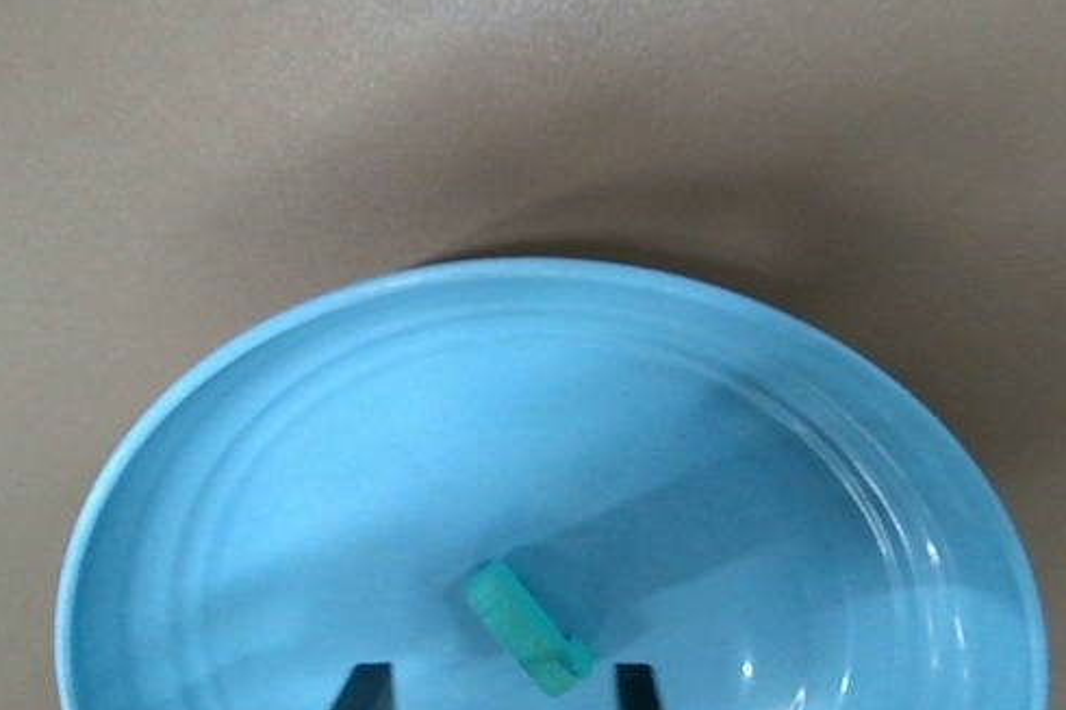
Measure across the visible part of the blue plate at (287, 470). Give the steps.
Physical size ≈ 18.0 cm
Edge pixels: (61, 580), (1032, 580)
Apparent size = 1032 - 61 = 971 px
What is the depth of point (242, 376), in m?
0.15
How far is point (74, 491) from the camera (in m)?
0.19
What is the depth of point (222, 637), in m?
0.19
